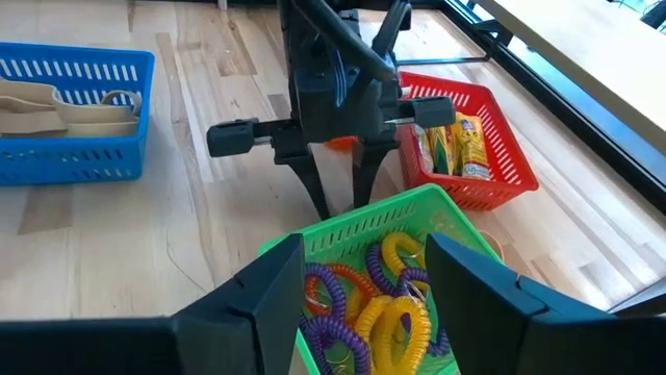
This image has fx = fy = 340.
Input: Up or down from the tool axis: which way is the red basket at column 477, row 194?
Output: down
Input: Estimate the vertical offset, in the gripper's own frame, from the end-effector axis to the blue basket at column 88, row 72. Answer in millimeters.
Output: 48mm up
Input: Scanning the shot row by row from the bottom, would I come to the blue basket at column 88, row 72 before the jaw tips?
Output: no
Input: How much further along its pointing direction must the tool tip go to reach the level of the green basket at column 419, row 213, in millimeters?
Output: approximately 160mm
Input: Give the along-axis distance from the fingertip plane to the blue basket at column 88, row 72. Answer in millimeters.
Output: approximately 212mm
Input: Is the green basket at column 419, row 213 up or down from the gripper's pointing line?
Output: down
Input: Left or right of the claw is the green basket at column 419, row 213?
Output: right
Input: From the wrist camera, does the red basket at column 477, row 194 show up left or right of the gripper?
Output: right
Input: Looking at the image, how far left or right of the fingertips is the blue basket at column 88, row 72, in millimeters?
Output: 231mm left
